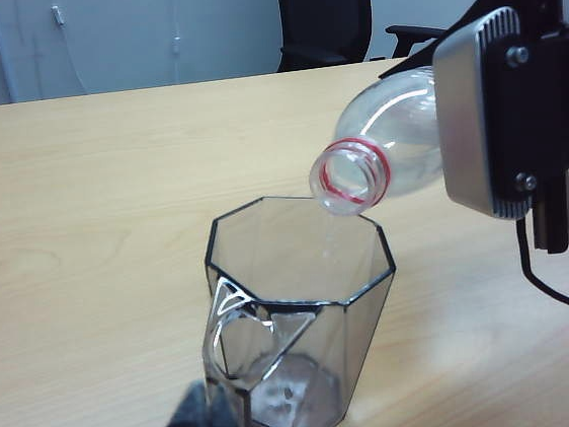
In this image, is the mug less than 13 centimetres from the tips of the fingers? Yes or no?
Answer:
yes
